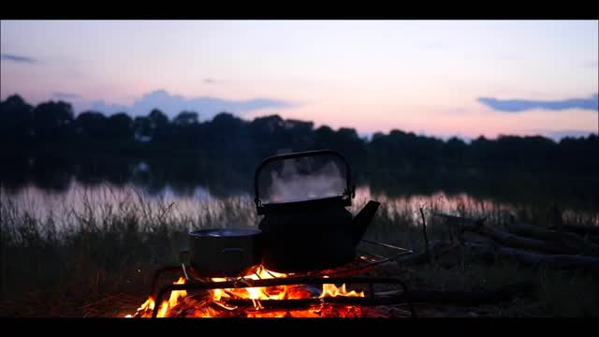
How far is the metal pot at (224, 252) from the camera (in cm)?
234.8
